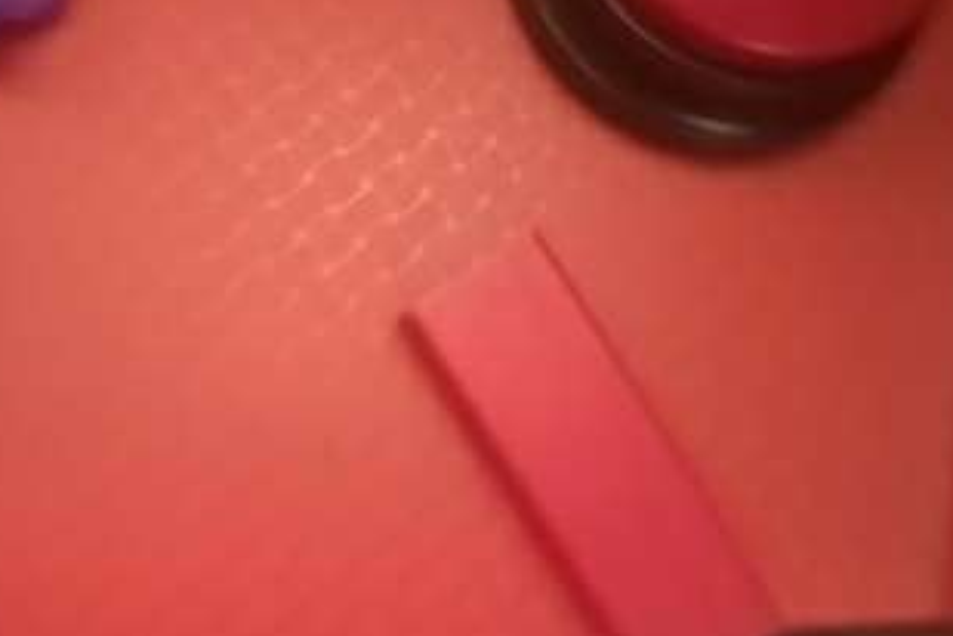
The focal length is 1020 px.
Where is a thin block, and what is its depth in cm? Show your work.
Position in the image: (593, 467)
Edges: (543, 539), (675, 453)
Size in the image = sqrt((675 - 543)^2 + (539 - 453)^2) = 158 px
True size: about 3.0 cm
Depth = focal length * true size / size in the image = 1020 * 3.0 / 158 = 19.4 cm
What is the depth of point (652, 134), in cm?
20.3
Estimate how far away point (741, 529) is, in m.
0.20
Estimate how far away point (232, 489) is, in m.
0.20
